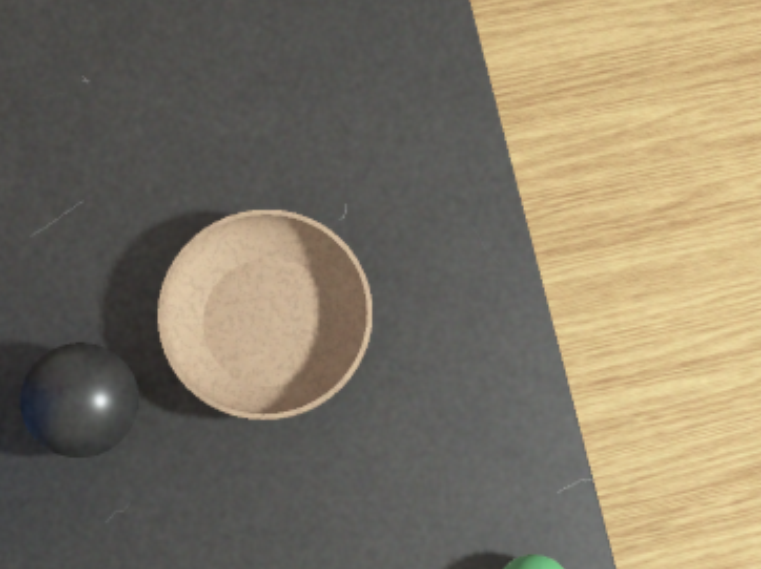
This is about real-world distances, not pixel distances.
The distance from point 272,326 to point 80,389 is 12.6 cm.
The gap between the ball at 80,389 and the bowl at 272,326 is 2.2 cm.
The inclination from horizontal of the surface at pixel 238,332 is 0°.
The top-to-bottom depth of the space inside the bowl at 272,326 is 2.7 cm.
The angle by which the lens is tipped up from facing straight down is 13°.
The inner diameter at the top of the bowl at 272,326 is 12.0 cm.
